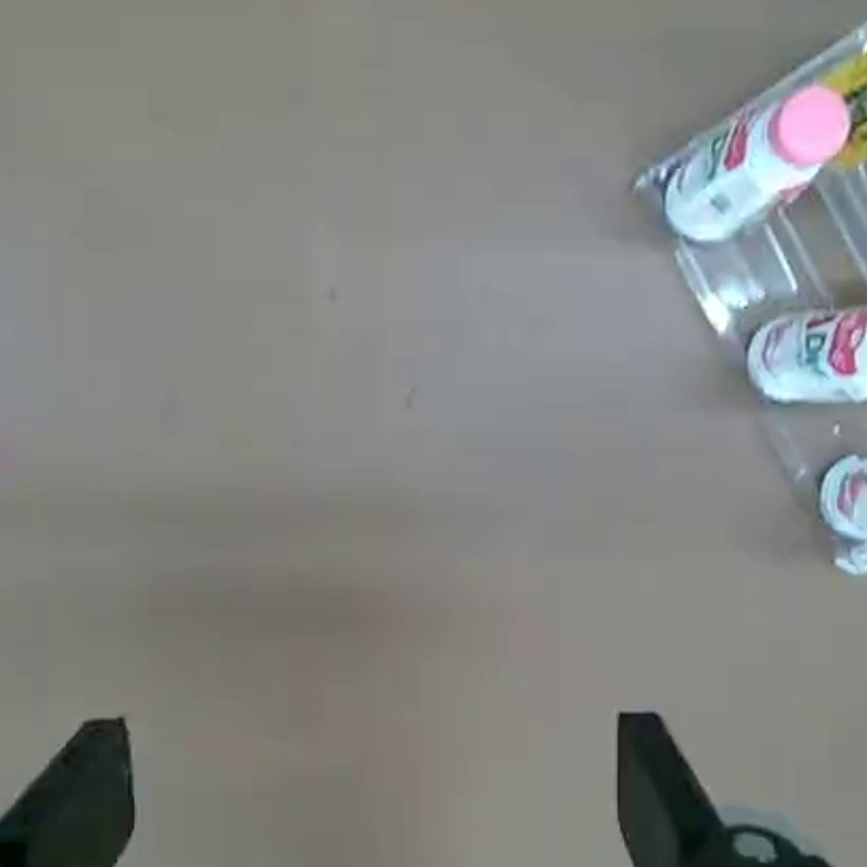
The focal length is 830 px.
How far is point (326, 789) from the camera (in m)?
0.680
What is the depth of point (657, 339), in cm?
64.9
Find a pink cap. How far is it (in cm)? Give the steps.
Location: (810, 131)
Opposite edges: (809, 88), (809, 165)
Size in the image = 165 − 88 = 77 px
True size ≈ 4.1 cm
Depth = focal length × true size / size in the image = 830 × 4.1 / 77 = 44.2 cm
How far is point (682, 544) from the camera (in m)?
0.659
